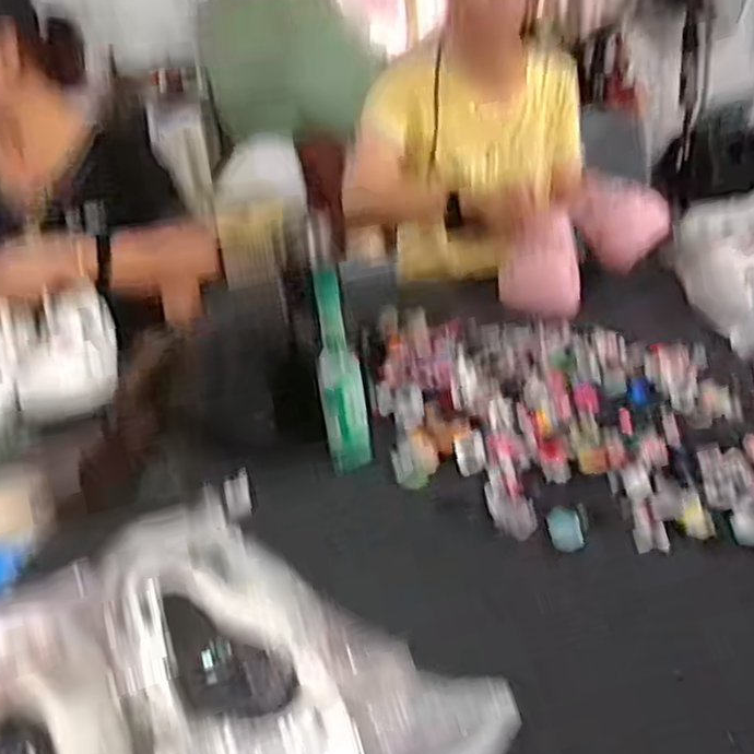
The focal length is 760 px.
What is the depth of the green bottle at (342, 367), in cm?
71.5
